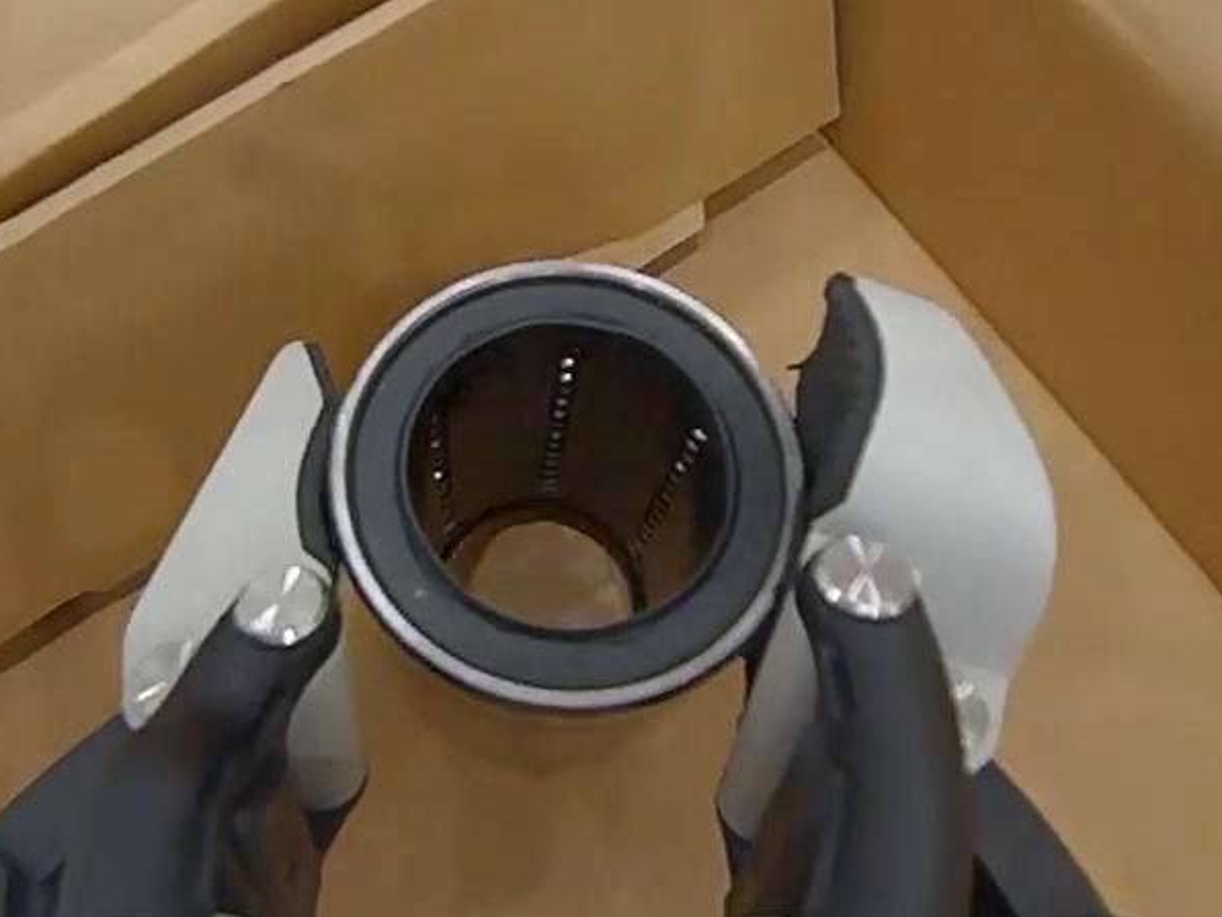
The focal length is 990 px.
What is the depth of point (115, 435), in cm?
15.5
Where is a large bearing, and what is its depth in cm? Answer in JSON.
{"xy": [603, 405], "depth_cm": 12.1}
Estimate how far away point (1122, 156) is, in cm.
12.8
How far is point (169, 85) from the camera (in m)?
0.139
